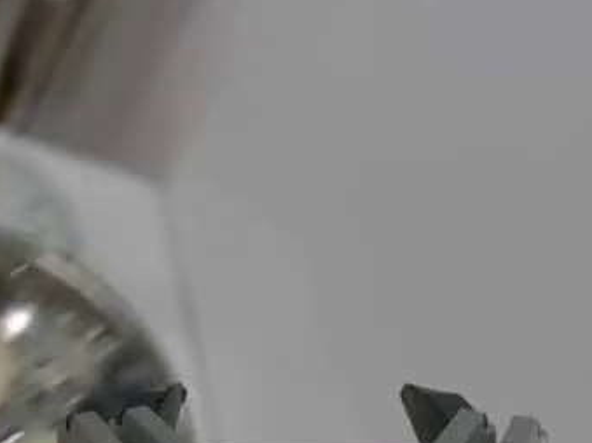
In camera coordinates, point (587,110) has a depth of 41.6 cm.
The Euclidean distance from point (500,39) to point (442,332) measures 24.9 cm.
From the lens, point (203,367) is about 65.4 cm away.
